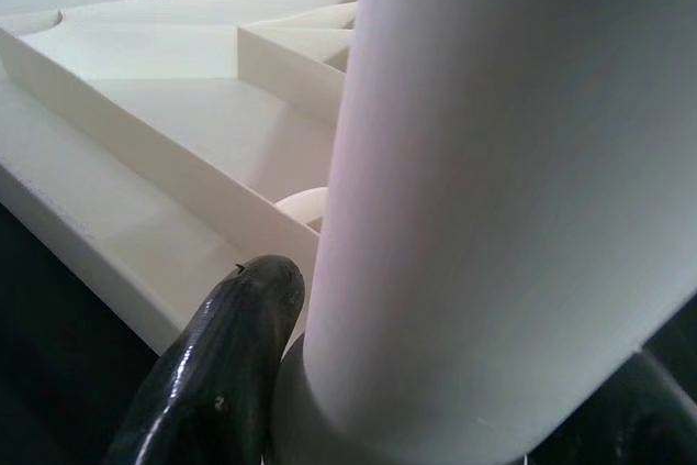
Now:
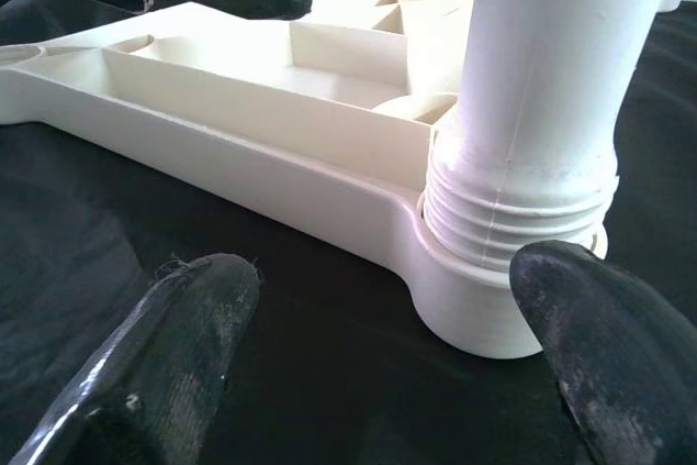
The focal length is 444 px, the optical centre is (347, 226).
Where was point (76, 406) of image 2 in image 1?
on the gripper
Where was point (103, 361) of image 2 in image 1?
on the gripper
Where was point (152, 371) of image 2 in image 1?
on the gripper
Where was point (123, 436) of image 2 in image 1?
on the gripper
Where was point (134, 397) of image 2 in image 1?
on the gripper
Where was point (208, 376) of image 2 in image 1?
on the gripper
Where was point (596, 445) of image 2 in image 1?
on the gripper
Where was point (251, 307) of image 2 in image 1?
on the gripper
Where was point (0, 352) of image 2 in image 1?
out of view
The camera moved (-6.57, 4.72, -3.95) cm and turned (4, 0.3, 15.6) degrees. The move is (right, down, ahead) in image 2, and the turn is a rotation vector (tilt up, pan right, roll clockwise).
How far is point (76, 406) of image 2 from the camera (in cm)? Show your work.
Same point in image 1: it moves with the camera, so can't triangulate
Depth by eye ≈ 5.6 cm
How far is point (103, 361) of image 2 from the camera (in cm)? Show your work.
Same point in image 1: it moves with the camera, so can't triangulate
Depth by eye ≈ 6.2 cm
